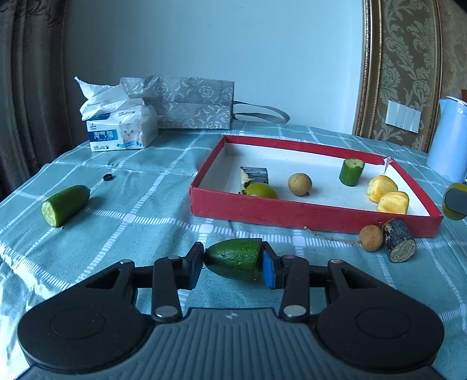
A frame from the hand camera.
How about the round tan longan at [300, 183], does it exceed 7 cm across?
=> No
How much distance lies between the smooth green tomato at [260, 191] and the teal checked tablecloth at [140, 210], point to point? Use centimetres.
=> 13.2 cm
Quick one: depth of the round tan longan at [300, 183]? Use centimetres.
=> 25.0 cm
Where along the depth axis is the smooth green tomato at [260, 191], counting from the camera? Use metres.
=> 0.213 m
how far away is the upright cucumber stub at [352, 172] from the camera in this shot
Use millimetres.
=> 280 mm
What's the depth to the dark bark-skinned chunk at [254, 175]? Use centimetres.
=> 23.3 cm
